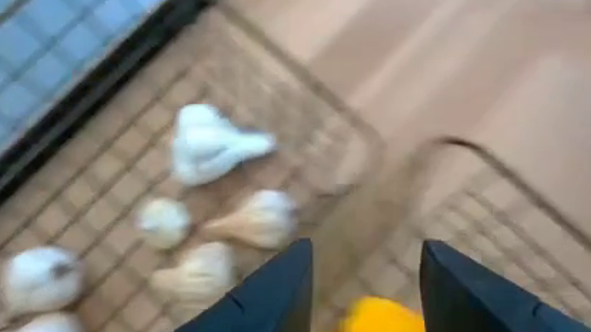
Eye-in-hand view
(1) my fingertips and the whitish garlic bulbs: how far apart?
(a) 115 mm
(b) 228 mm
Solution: (b)
